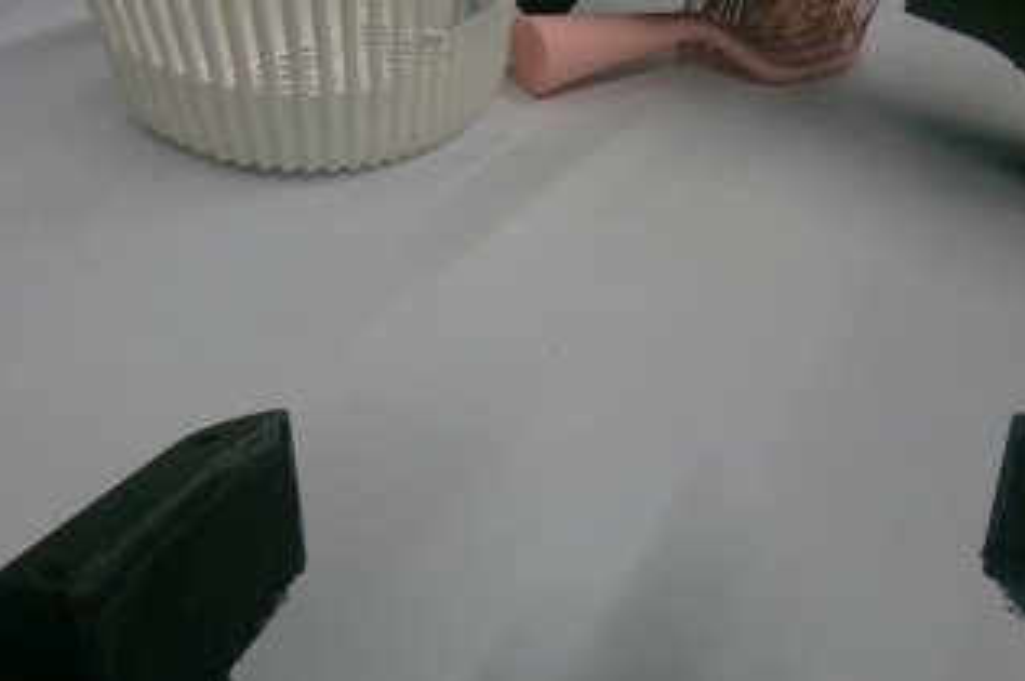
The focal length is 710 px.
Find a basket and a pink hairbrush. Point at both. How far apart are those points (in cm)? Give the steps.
Basket: pixel (277, 92), depth ≈ 21.2 cm
Pink hairbrush: pixel (780, 40), depth ≈ 35.9 cm
Offset in the image plane ≈ 21.3 cm
Depth offset = 35.9 − 21.2 = 14.7 cm
Total distance = √(offset in the image plane² + depth offset²) = √(21.3² + 14.7²) = 25.9 cm
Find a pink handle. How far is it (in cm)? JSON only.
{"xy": [562, 47], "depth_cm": 30.4}
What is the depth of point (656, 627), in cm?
16.0
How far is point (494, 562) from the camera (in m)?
0.163
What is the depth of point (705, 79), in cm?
35.2
